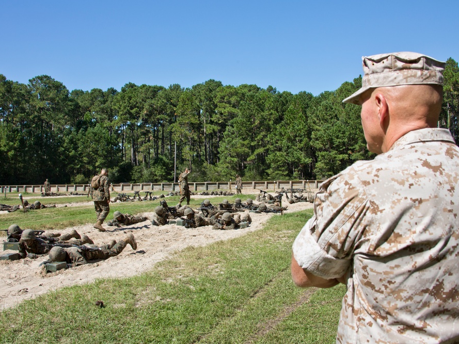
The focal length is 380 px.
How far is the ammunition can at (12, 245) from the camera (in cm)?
960.9
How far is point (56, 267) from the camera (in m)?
7.840
